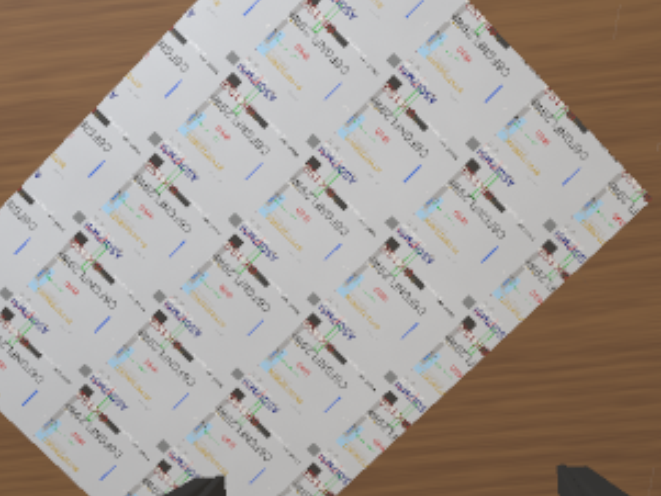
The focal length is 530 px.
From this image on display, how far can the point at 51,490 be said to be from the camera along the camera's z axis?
0.287 metres

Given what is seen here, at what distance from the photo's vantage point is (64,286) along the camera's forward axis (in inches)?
11.06

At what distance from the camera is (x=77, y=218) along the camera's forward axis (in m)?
0.278

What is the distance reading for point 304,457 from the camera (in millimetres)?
259

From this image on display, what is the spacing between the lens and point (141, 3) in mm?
269
